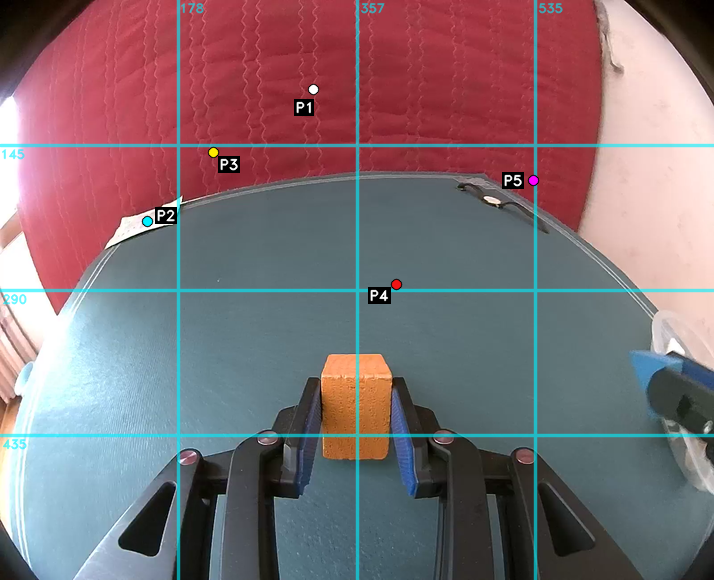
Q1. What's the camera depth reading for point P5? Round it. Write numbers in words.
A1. fifty-seven centimetres

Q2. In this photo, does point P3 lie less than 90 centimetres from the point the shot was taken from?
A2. yes

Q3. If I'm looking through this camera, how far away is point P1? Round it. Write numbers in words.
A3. thirty-seven centimetres

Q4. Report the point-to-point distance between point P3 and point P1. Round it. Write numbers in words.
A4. twenty-one centimetres

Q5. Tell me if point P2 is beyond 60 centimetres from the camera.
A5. no

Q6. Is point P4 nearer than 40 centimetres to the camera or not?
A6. yes

